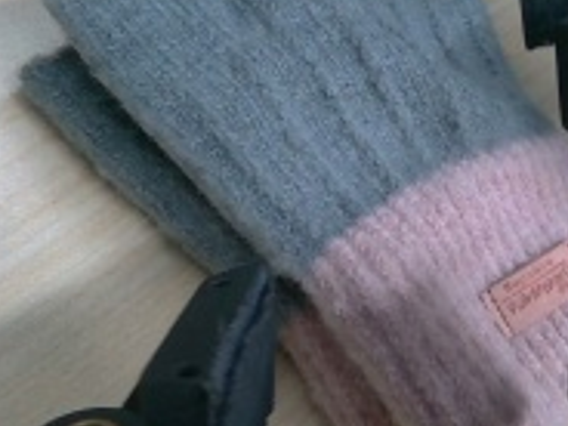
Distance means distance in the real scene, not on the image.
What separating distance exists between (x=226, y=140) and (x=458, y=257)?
5.4 centimetres

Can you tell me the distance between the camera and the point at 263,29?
14.9 cm

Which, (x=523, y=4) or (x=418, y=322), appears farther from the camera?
(x=523, y=4)

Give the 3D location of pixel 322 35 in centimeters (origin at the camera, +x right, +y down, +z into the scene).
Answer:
(0.9, -3.9, 15.4)

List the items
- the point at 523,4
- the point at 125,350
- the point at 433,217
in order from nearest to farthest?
the point at 125,350, the point at 433,217, the point at 523,4

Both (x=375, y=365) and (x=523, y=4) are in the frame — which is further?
(x=523, y=4)

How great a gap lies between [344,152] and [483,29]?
0.222 feet

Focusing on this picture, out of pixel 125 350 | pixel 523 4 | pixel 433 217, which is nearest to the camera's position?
pixel 125 350

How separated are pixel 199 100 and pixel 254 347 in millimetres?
64

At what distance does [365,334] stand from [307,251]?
0.76 inches

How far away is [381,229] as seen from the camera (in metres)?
0.135

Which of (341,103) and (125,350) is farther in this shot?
(341,103)

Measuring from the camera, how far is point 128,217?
130 mm

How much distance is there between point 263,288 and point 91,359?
4.1 cm

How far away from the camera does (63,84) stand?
12.9cm

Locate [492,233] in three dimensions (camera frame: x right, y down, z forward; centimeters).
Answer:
(4.7, 0.4, 14.7)

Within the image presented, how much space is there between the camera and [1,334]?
0.372ft

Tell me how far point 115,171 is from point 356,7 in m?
0.072

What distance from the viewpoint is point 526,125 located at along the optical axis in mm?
170

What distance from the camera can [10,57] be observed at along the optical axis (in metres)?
0.133

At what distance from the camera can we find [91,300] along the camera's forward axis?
4.78 inches

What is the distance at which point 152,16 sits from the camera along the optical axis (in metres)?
0.137

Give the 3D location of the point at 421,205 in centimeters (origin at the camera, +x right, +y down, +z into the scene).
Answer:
(3.0, -0.2, 14.2)
